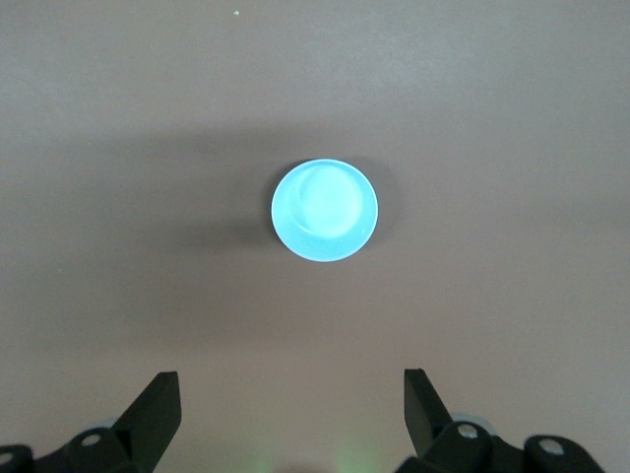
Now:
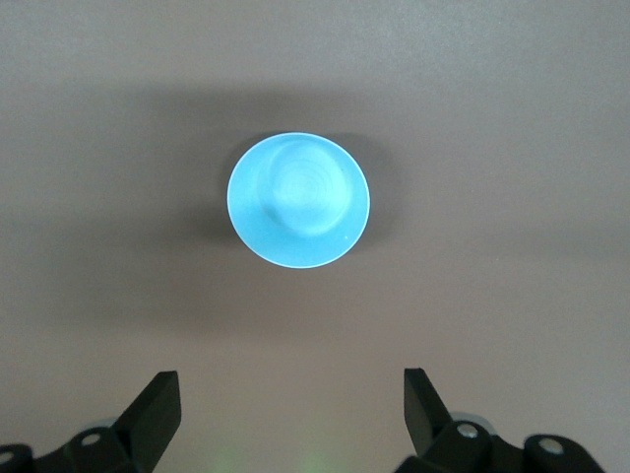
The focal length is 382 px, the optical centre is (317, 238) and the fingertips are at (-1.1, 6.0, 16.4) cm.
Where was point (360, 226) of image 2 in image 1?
[372, 225]
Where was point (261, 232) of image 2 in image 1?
[295, 237]
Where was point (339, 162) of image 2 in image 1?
[350, 178]
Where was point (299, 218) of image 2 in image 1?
[323, 224]
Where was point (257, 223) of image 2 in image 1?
[291, 231]
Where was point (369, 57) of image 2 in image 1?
[365, 96]
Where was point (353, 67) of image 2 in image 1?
[353, 105]
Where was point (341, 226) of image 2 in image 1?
[356, 227]
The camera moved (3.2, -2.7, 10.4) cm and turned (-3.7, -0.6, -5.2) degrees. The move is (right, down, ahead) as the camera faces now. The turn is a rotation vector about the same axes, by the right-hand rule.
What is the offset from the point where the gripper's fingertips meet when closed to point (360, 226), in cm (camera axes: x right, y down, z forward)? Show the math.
Same point in image 1: (372, 225)
Lens distortion: small
Without the rotation = (372, 225) rotated by (3.7, 0.6, 5.2) degrees = (378, 205)
Shift in y = 205 - 226 = -21 px
Pixels from centre = 205 - 238 = -33 px
Depth = (focal length * move down - pixels from centre * move ahead) / shift = (382 * (-2.7) - (-33) * 10.4) / (-21) = (-1031.4 - (-343.2)) / (-21) = -688.2 / (-21) = 32.8 cm
Right of the camera = (x - centre x) * depth / focal length = (360 - 317) * 32.8 / 382 = 3.7 cm
Down from the camera = (y - centre y) * depth / focal length = (226 - 238) * 32.8 / 382 = -1.0 cm
From the fingertips = (right, down, depth) - fingertips = (3.7, -1.0, 32.8) - (-1.1, 6.0, 16.4) = (4.8, -7.0, 16.4) cm
Between the fingers? no
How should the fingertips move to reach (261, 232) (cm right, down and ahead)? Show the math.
Same point in image 1: (295, 237)
Lens distortion: small
Without the rotation = (295, 237) rotated by (3.7, 0.6, 5.2) degrees = (300, 211)
Shift in x = 300 - 261 = 39 px
Pixels from centre = 300 - 317 = -17 px
Depth = (focal length * move right - pixels from centre * move ahead) / shift = (382 * 3.2 - (-17) * 10.4) / 39 = (1222.4 - (-176.8)) / 39 = 1399.2 / 39 = 35.9 cm
Right of the camera = (x - centre x) * depth / focal length = (261 - 317) * 35.9 / 382 = -5.3 cm
Down from the camera = (y - centre y) * depth / focal length = (232 - 238) * 35.9 / 382 = -0.6 cm
From the fingertips = (right, down, depth) - fingertips = (-5.3, -0.6, 35.9) - (-1.1, 6.0, 16.4) = (-4.2, -6.6, 19.5) cm
Between the fingers? no
